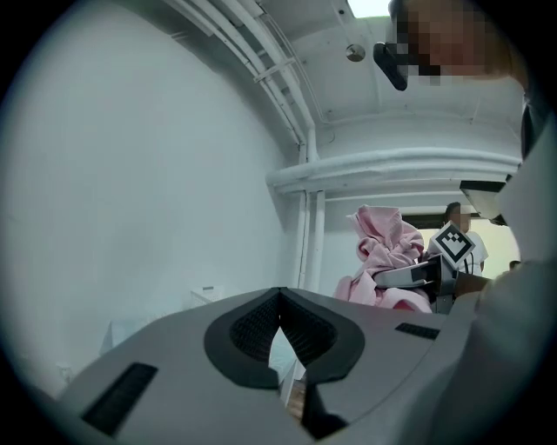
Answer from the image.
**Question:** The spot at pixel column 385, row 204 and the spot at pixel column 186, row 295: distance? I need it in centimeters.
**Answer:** Estimated: 183.7 centimeters.

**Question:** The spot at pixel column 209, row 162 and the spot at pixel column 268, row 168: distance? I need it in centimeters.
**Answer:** Estimated: 68.0 centimeters.

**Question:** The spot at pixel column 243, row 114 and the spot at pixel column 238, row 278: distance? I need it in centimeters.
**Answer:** Estimated: 144.4 centimeters.

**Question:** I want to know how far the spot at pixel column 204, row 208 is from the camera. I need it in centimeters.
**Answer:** About 75.4 centimeters.

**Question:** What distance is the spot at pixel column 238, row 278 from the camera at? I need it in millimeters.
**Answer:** About 982 millimeters from the camera.

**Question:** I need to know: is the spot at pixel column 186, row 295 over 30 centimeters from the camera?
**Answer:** yes

